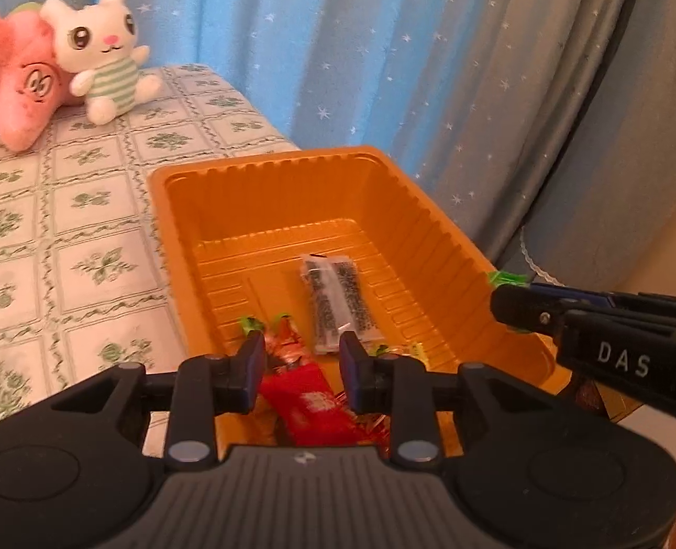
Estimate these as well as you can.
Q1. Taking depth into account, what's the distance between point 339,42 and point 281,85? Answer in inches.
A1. Approximately 6.2 inches

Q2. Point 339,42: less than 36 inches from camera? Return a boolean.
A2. True

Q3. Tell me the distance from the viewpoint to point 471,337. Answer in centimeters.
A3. Approximately 28.8 centimeters

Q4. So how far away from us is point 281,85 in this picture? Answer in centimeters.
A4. Approximately 76.9 centimeters

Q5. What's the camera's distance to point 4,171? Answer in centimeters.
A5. Approximately 31.3 centimeters

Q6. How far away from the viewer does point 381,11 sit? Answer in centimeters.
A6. Approximately 65.3 centimeters

